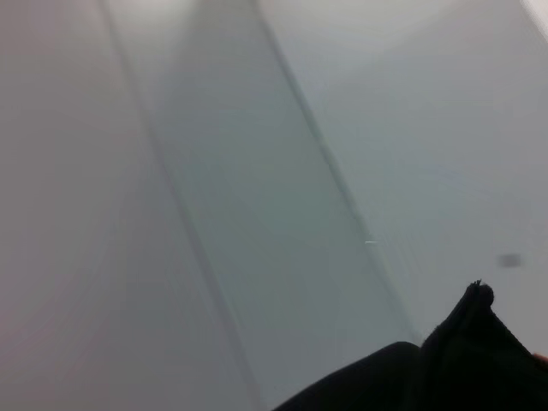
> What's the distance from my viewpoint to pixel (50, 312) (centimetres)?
52.1 cm
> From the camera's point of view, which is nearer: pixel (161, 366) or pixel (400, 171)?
pixel (161, 366)
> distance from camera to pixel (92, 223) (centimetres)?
58.6 cm
